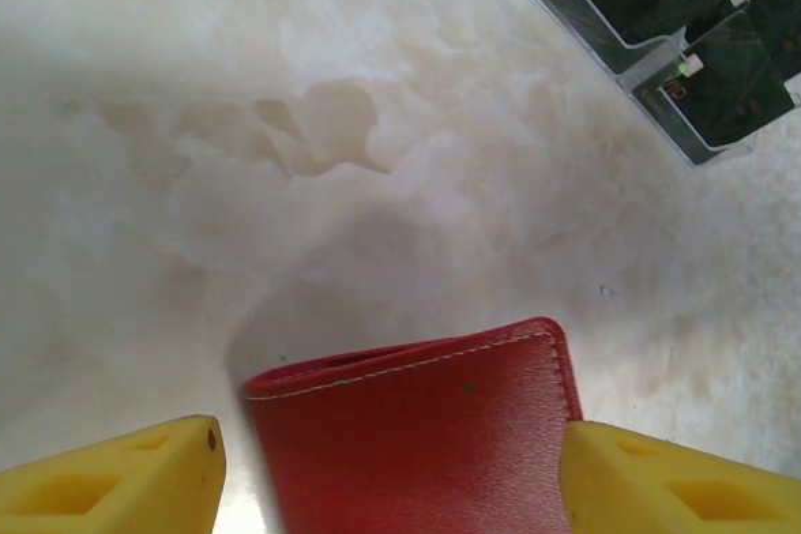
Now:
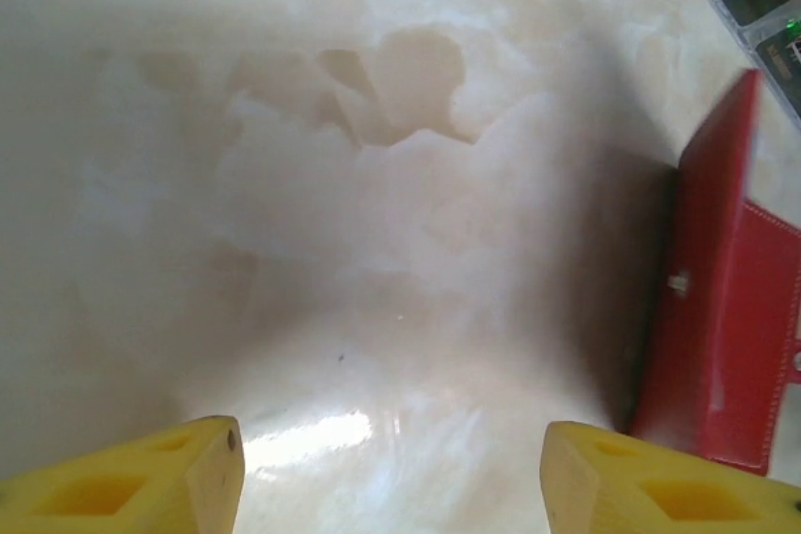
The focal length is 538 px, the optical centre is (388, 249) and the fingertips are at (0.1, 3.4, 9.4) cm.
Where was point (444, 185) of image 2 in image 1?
[365, 209]
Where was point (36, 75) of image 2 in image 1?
[15, 123]
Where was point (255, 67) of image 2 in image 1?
[198, 114]
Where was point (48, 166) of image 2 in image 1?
[25, 196]
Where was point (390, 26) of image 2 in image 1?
[311, 80]
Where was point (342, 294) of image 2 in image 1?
[282, 302]
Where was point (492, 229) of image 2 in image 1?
[410, 245]
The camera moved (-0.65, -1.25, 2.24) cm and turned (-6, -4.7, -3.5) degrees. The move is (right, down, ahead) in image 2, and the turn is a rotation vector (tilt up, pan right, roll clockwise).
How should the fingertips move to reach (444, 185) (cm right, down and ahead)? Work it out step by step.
Match in image 1: (365, 209)
Lens distortion: small
Without the rotation = (365, 209) rotated by (6, 4.7, 3.5) degrees = (413, 152)
Shift in y = 152 − 185 = -33 px
Pixels from centre = 152 − 249 = -97 px
Depth = (focal length × move down − pixels from centre × move ahead) ÷ shift = (538 × (-1.25) − (-97) × 2.24) ÷ (-33) = (-672.5 − (-217.28)) ÷ (-33) = -455.22 ÷ (-33) = 13.8 cm
Right of the camera = (x − centre x) × depth ÷ focal length = (444 − 388) × 13.8 ÷ 538 = 1.4 cm
Down from the camera = (y − centre y) × depth ÷ focal length = (185 − 249) × 13.8 ÷ 538 = -1.6 cm
From the fingertips = (right, down, depth) − fingertips = (1.4, -1.6, 13.8) − (0.1, 3.4, 9.4) = (1.3, -5.0, 4.4) cm
Between the fingers? no
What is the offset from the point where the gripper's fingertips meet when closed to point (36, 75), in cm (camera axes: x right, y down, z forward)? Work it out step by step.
Match in image 1: (15, 123)
Lens distortion: small
Without the rotation = (15, 123) rotated by (6, 4.7, 3.5) degrees = (76, 49)
Shift in x = 76 − 36 = 40 px
Pixels from centre = 76 − 388 = -312 px
Depth = (focal length × move right − pixels from centre × move ahead) ÷ shift = (538 × (-0.65) − (-312) × 2.24) ÷ 40 = (-349.7 − (-698.88)) ÷ 40 = 349.18 ÷ 40 = 8.7 cm
Right of the camera = (x − centre x) × depth ÷ focal length = (36 − 388) × 8.7 ÷ 538 = -5.7 cm
Down from the camera = (y − centre y) × depth ÷ focal length = (75 − 249) × 8.7 ÷ 538 = -2.8 cm
From the fingertips = (right, down, depth) − fingertips = (-5.7, -2.8, 8.7) − (0.1, 3.4, 9.4) = (-5.8, -6.2, -0.7) cm
Between the fingers? no
